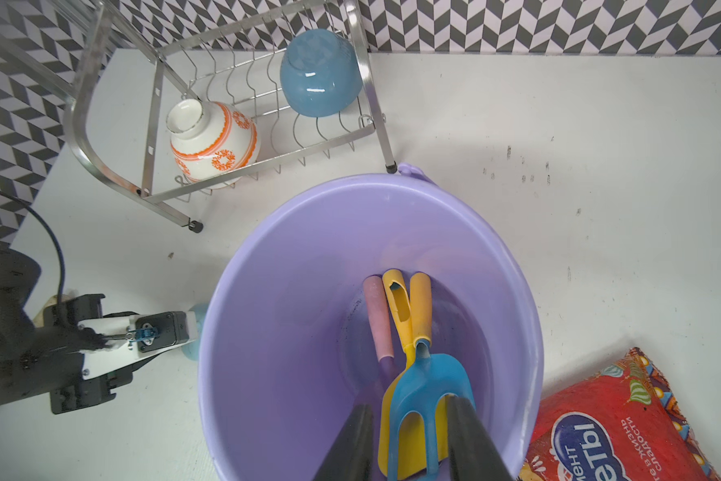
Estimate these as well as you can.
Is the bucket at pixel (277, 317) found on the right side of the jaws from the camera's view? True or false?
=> false
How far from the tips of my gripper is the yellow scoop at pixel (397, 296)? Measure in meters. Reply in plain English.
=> From the fingertips, the distance to the yellow scoop at pixel (397, 296) comes to 0.18 m.
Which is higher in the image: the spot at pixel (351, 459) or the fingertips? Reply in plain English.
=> In the image, the fingertips appear higher than the spot at pixel (351, 459).
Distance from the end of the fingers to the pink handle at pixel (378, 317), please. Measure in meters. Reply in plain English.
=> Distance from the fingertips to the pink handle at pixel (378, 317): 0.18 m.
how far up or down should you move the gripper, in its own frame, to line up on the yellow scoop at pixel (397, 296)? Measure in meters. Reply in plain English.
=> The up/down offset of the yellow scoop at pixel (397, 296) from the tool axis, in the gripper's frame, is 0.07 m down.
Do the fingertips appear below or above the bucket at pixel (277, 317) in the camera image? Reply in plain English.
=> In the camera image, the fingertips are below the bucket at pixel (277, 317).
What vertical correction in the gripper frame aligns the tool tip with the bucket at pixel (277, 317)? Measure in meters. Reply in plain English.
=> The up/down move of the end effector in its own frame that lines it up with the bucket at pixel (277, 317) is 0.05 m down.
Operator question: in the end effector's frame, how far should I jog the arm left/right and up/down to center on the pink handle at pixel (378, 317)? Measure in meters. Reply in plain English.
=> The sideways and vertical offset from the gripper's axis to the pink handle at pixel (378, 317) is 0.02 m left and 0.09 m down.
